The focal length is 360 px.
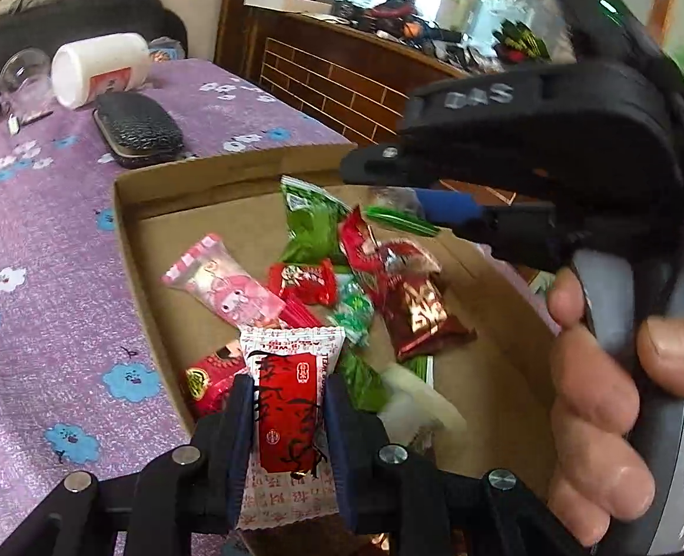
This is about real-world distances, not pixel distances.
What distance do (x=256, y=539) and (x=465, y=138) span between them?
0.160m

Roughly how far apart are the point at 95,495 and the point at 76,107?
44.4 centimetres

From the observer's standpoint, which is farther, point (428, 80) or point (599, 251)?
point (428, 80)

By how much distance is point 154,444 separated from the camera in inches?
5.06

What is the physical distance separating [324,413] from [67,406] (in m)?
0.119

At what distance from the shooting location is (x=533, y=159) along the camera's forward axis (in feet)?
0.287

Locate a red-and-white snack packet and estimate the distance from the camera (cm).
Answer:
(289, 413), 10.9 cm

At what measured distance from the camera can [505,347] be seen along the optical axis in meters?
0.233

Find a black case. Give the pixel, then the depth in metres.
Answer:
[139, 127], 0.246 metres

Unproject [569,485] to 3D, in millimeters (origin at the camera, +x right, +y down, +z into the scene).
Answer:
(72, 61, 81)

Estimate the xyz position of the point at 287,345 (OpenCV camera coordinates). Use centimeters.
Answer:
(-1.9, 2.4, 12.6)

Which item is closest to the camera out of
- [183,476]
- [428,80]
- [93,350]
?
[183,476]

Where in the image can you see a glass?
(25, 77)

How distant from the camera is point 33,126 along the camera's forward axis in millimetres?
271

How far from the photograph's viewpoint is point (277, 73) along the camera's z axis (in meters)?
1.101

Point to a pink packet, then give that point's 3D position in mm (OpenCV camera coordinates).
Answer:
[222,289], at (-59, 6, 172)

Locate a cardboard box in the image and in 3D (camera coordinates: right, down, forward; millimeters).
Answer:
(198, 177), at (-96, -70, 227)

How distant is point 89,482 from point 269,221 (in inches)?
8.49

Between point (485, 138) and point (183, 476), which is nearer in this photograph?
point (183, 476)

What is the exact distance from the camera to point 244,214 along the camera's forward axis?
25.1 cm

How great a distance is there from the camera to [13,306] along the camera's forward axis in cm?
13.9

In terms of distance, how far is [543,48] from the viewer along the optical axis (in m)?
0.631
